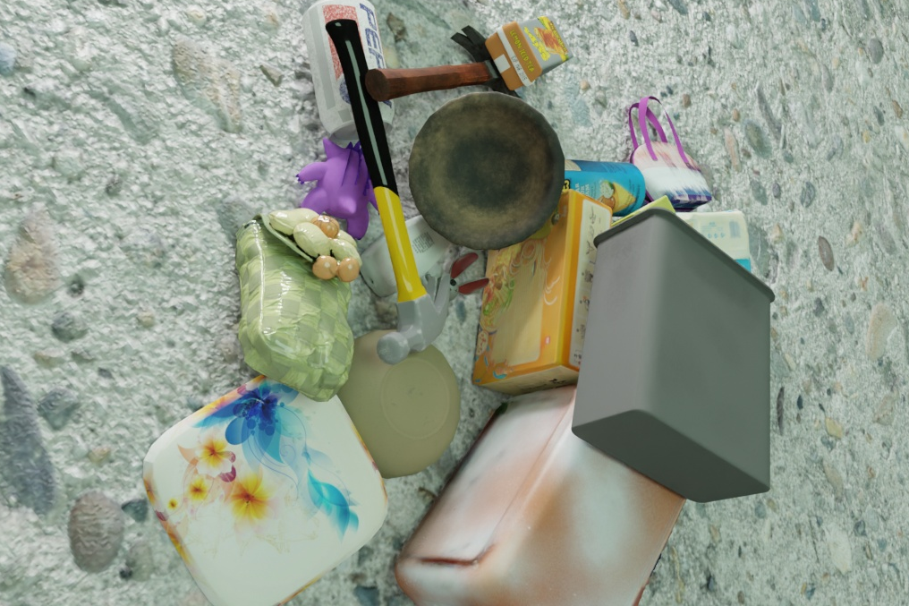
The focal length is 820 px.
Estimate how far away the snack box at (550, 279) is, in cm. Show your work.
Endpoints: (565, 189), (520, 394)
Real size ≈ 22.9 cm
Size in the image = √((565 - 520)² + (394 - 189)²) = 210 px
Distance from the camera = focal length × real size / size in the image = 820 × 22.9 / 210 = 89.4 cm
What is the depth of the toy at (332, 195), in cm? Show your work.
Endpoints: (357, 142), (357, 239)
Real size ≈ 9.9 cm
Size in the image = 239 - 142 = 97 px
Distance from the camera = focal length × real size / size in the image = 820 × 9.9 / 97 = 83.7 cm
